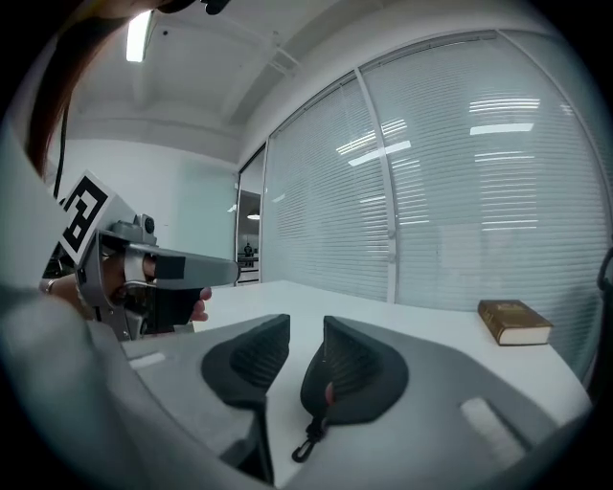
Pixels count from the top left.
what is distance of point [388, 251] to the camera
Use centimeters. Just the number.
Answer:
56.4
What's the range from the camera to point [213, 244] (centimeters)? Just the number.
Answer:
178.2
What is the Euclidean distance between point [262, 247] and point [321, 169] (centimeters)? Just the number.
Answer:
83.3
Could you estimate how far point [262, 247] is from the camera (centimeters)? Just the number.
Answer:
129.2
